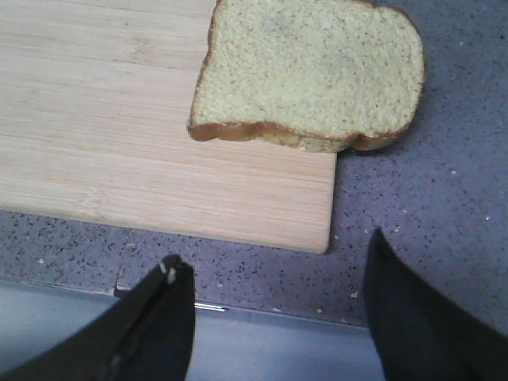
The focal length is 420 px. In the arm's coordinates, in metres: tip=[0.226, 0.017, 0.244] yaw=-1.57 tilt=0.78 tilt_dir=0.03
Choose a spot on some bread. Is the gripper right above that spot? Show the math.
Bread: at (309, 71)
Spot straight below the gripper: (285, 320)
Offset right in the image ≈ 0.020 m
Offset up in the image ≈ 0.146 m
Image right, in the arm's axes = (cos(yaw), sin(yaw)) = (cos(-1.57), sin(-1.57)) = (0.001, -1.000)
Image up, in the arm's axes = (-sin(yaw), cos(yaw)) = (1.000, 0.001)
Move = offset right · image right + offset up · image up = 0.020 · (0.001, -1.000) + 0.146 · (1.000, 0.001) = (0.146, -0.020) m
Target = tip + move = (0.226, 0.017) + (0.146, -0.020) = (0.372, -0.003) m
Distance to move = √(0.146² + (-0.020)²) = 0.147 m
Lined up (within 0.02 m)? 0.147 ≥ 0.02, so no
